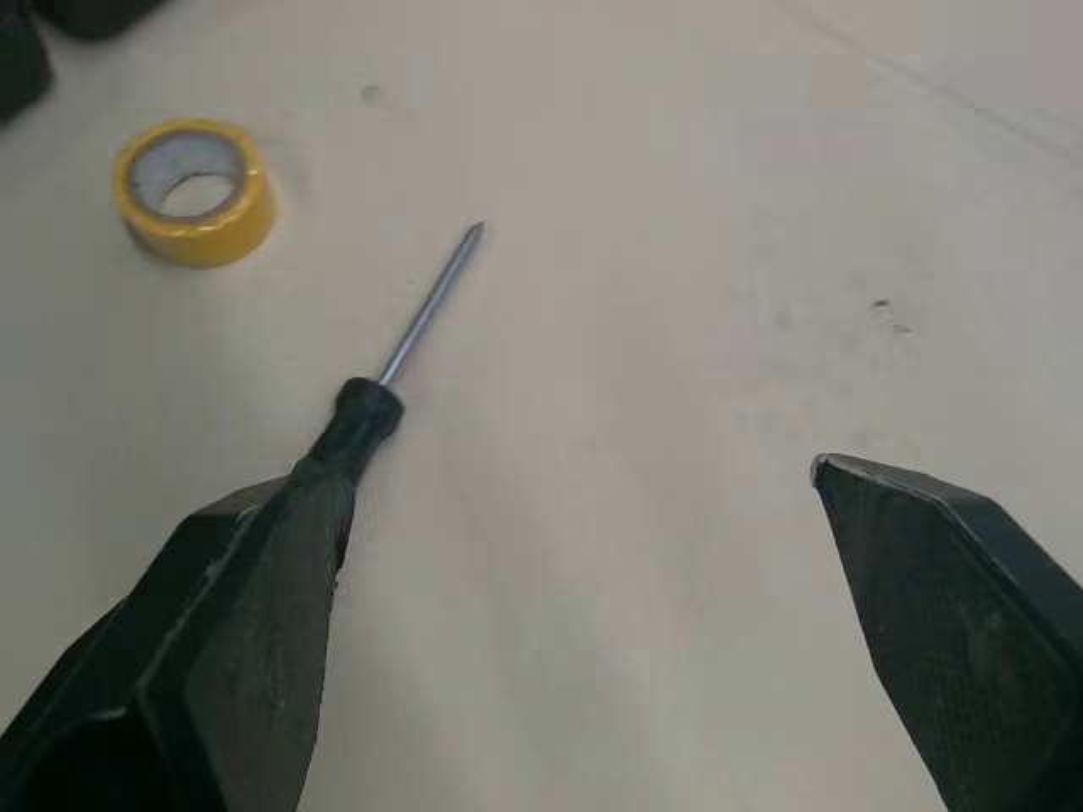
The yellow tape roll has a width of 2 inches.
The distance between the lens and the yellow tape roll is 9 inches.
